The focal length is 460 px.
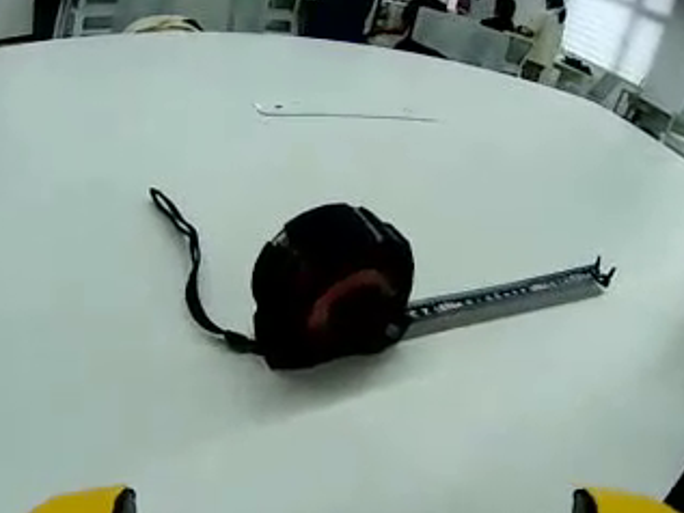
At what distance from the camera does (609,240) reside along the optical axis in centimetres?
49.7

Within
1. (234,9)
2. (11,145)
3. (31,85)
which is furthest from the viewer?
(234,9)

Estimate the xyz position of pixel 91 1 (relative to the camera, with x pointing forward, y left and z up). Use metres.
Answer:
(2.296, 1.658, 1.687)

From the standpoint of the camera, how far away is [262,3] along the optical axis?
117.0 cm

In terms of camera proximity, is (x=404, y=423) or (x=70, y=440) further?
(x=404, y=423)

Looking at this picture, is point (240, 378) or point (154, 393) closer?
point (154, 393)

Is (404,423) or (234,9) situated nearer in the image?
(404,423)

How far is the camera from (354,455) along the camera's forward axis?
209 millimetres

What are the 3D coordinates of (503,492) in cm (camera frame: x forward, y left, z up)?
(20.3, -8.3, -12.3)

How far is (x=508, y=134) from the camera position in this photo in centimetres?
75.5

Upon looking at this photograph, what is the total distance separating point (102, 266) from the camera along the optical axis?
276mm

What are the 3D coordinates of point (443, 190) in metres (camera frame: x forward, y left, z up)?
(0.484, -0.109, 0.073)

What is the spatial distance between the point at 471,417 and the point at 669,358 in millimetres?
239

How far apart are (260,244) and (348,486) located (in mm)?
190

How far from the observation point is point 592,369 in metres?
0.295

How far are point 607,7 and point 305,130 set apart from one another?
20.598ft

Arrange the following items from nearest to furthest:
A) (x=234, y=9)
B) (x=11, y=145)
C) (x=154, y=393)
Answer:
(x=154, y=393) < (x=11, y=145) < (x=234, y=9)

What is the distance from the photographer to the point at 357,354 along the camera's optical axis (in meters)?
0.261

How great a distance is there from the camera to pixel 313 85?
2.356 feet

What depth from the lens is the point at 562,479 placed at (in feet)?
0.699

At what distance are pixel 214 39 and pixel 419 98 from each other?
1.592 ft

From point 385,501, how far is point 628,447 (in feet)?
0.581

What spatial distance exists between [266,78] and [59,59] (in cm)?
41.4
